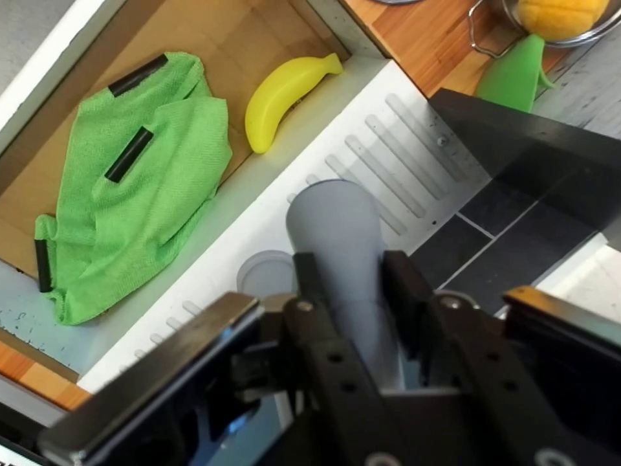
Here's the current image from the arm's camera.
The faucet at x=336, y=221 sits 17.6cm from the camera.
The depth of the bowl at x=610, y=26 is 29.3cm.
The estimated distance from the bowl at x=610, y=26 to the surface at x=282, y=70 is 21.1cm.
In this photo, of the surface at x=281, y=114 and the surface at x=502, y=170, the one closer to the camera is the surface at x=502, y=170.
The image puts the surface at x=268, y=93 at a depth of 37.1cm.
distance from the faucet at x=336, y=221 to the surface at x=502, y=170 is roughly 18.4cm
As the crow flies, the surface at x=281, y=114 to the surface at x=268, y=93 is 2.0cm.
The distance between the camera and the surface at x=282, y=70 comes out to 36.9cm.
